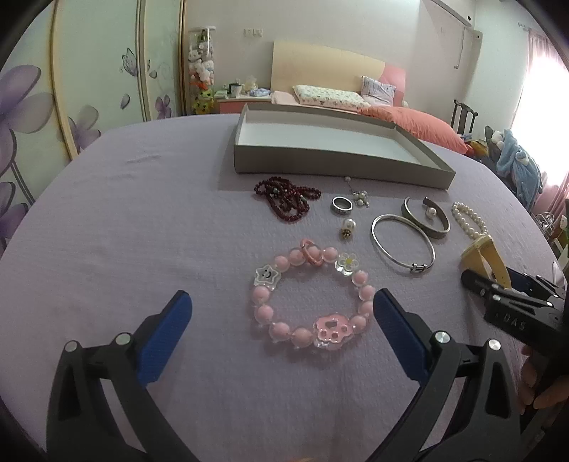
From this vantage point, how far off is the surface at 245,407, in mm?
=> 89 mm
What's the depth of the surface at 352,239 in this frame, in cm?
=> 18.3 cm
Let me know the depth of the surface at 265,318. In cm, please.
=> 12.2 cm
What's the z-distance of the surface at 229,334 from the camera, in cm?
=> 11.9 cm
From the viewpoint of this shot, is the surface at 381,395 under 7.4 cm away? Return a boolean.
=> false
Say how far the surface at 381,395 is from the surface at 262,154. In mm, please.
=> 236 mm
